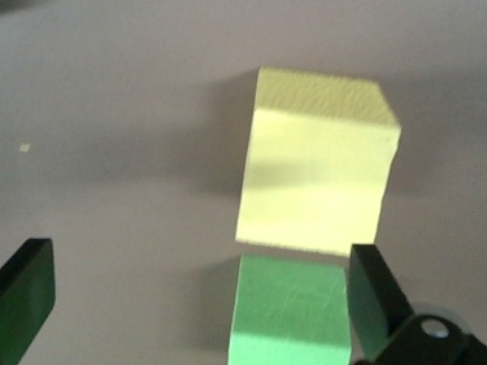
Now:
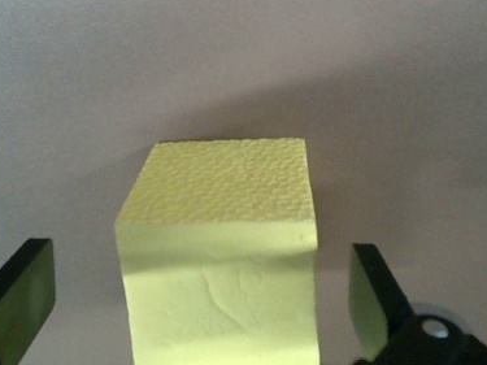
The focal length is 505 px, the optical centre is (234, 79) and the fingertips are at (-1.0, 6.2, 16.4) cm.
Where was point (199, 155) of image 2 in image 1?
[299, 78]
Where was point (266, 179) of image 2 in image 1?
[357, 101]
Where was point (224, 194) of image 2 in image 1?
[329, 104]
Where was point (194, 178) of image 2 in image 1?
[302, 91]
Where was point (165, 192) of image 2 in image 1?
[285, 96]
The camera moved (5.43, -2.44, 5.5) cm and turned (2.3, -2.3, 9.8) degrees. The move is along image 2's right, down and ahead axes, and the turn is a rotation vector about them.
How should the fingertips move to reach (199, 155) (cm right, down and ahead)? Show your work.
Match in image 1: (299, 78)
Lens distortion: small
With the camera's turn undone = (299, 78) rotated by (-2.3, 2.3, -9.8) degrees = (320, 85)
Shift in x = 320 − 199 = 121 px
Pixels from centre = 320 − 234 = 86 px
Depth = (focal length × move right − pixels from centre × move ahead) / shift = (505 × 5.43 − 86 × 5.5) / 121 = (2742.15 − 473) / 121 = 2269.15 / 121 = 18.8 cm
Right of the camera = (x − centre x) × depth / focal length = (199 − 234) × 18.8 / 505 = -1.3 cm
Down from the camera = (y − centre y) × depth / focal length = (155 − 79) × 18.8 / 505 = 2.8 cm
Offset = (right, down, depth) − fingertips = (-1.3, 2.8, 18.8) − (-1.0, 6.2, 16.4) = (-0.3, -3.4, 2.4) cm
Is that point where the fingertips would close? no
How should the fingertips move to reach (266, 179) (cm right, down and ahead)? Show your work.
Match in image 1: (357, 101)
Lens distortion: small
With the camera's turn undone = (357, 101) rotated by (-2.3, 2.3, -9.8) degrees = (383, 98)
Shift in x = 383 − 266 = 117 px
Pixels from centre = 383 − 234 = 149 px
Depth = (focal length × move right − pixels from centre × move ahead) / shift = (505 × 5.43 − 149 × 5.5) / 117 = (2742.15 − 819.5) / 117 = 1922.65 / 117 = 16.4 cm
Right of the camera = (x − centre x) × depth / focal length = (266 − 234) × 16.4 / 505 = 1.0 cm
Down from the camera = (y − centre y) × depth / focal length = (179 − 79) × 16.4 / 505 = 3.2 cm
Offset = (right, down, depth) − fingertips = (1.0, 3.2, 16.4) − (-1.0, 6.2, 16.4) = (2.0, -3.0, 0.0) cm
Is that point where the fingertips would close? no
